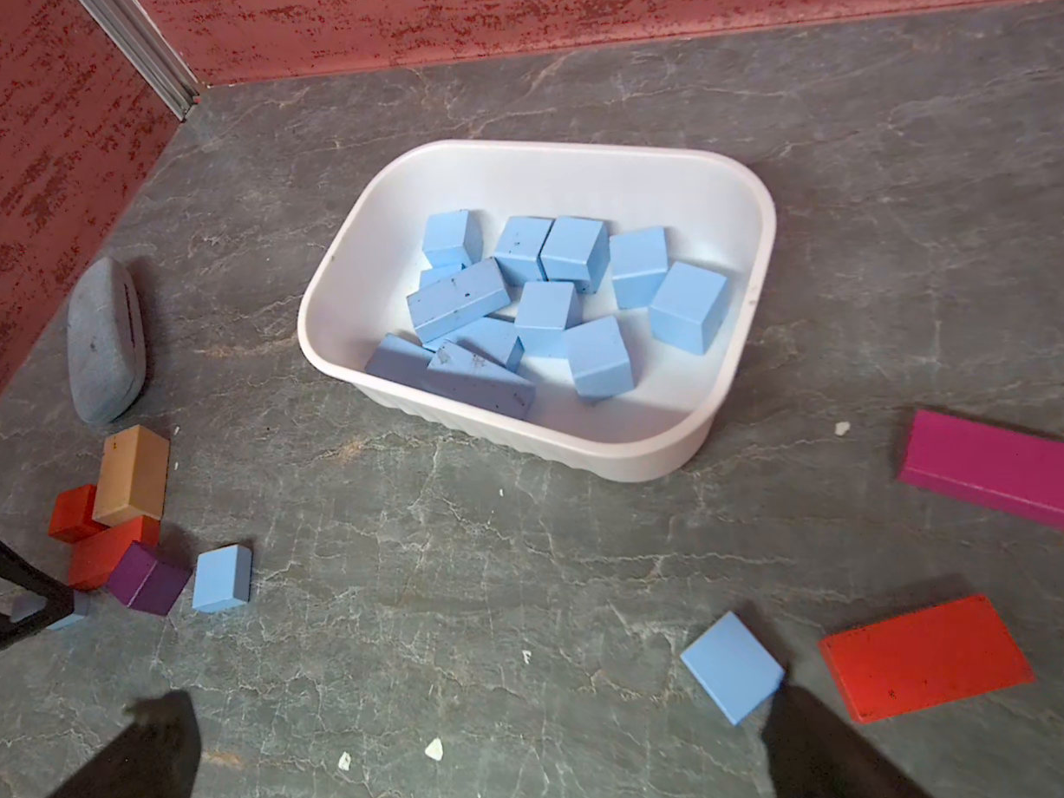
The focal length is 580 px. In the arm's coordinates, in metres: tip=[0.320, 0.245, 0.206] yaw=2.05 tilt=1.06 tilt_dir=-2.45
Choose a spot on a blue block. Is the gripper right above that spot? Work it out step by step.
Blue block: at (736, 670)
Where the gripper would land: (638, 769)
Gap right in the image ≈ 0.046 m
Gap up in the image ≈ 0.031 m
Image right, in the arm's axes = (cos(yaw), sin(yaw)) = (cos(2.05), sin(2.05)) = (-0.461, 0.887)
Image up, in the arm's axes = (-sin(yaw), cos(yaw)) = (-0.887, -0.461)
Move = gap right * image right + gap up * image up = 0.046 * (-0.461, 0.887) + 0.031 * (-0.887, -0.461) = (-0.049, 0.027) m
New position = tip + move = (0.320, 0.245) + (-0.049, 0.027) = (0.271, 0.272) m
Distance to move = sqrt((-0.049)^2 + 0.027^2) = 0.056 m
Lined up (within 0.02 m)? 0.056 >= 0.02, so no
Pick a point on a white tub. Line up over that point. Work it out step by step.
White tub: at (447, 182)
Where the gripper would land: (638, 769)
Gap right in the image ≈ -0.075 m
Gap up in the image ≈ 0.314 m
Image right, in the arm's axes = (cos(yaw), sin(yaw)) = (cos(2.05), sin(2.05)) = (-0.461, 0.887)
Image up, in the arm's axes = (-sin(yaw), cos(yaw)) = (-0.887, -0.461)
Move = gap right * image right + gap up * image up = -0.075 * (-0.461, 0.887) + 0.314 * (-0.887, -0.461) = (-0.244, -0.211) m
New position = tip + move = (0.320, 0.245) + (-0.244, -0.211) = (0.076, 0.034) m
Distance to move = sqrt((-0.244)^2 + (-0.211)^2) = 0.323 m
Lined up before the move (within 0.02 m)? 0.323 >= 0.02, so no
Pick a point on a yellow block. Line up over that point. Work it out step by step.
Yellow block: at (134, 454)
Where the gripper would land: (638, 769)
Gap right in the image ≈ -0.305 m
Gap up in the image ≈ 0.170 m
Image right, in the arm's axes = (cos(yaw), sin(yaw)) = (cos(2.05), sin(2.05)) = (-0.461, 0.887)
Image up, in the arm's axes = (-sin(yaw), cos(yaw)) = (-0.887, -0.461)
Move = gap right * image right + gap up * image up = -0.305 * (-0.461, 0.887) + 0.170 * (-0.887, -0.461) = (-0.010, -0.349) m
New position = tip + move = (0.320, 0.245) + (-0.010, -0.349) = (0.310, -0.104) m
Distance to move = sqrt((-0.010)^2 + (-0.349)^2) = 0.349 m
Lined up before the move (within 0.02 m)? 0.349 >= 0.02, so no
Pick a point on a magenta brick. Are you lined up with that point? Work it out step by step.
Magenta brick: at (1025, 475)
Where the gripper would land: (638, 769)
Gap right in the image ≈ 0.167 m
Gap up in the image ≈ 0.094 m
Image right, in the arm's axes = (cos(yaw), sin(yaw)) = (cos(2.05), sin(2.05)) = (-0.461, 0.887)
Image up, in the arm's axes = (-sin(yaw), cos(yaw)) = (-0.887, -0.461)
Move = gap right * image right + gap up * image up = 0.167 * (-0.461, 0.887) + 0.094 * (-0.887, -0.461) = (-0.160, 0.105) m
New position = tip + move = (0.320, 0.245) + (-0.160, 0.105) = (0.160, 0.350) m
Distance to move = sqrt((-0.160)^2 + 0.105^2) = 0.191 m
Lined up (within 0.02 m)? 0.191 >= 0.02, so no
